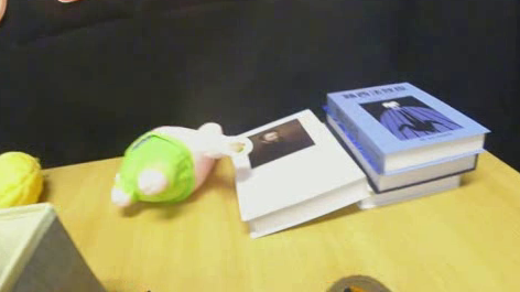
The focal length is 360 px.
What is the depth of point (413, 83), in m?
0.767
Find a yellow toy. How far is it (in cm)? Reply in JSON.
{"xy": [6, 179], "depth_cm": 51.2}
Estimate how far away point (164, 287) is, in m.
0.365
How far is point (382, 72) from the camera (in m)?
0.752
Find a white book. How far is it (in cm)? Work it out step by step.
Location: (300, 179)
Endpoints: (236, 191), (346, 151)
Size in pixels = √((346 − 236)² + (191 − 151)²) = 117 px
Physical size ≈ 15.8 cm
Depth = focal length × physical size / size in pixels = 360 × 15.8 / 117 = 48.6 cm
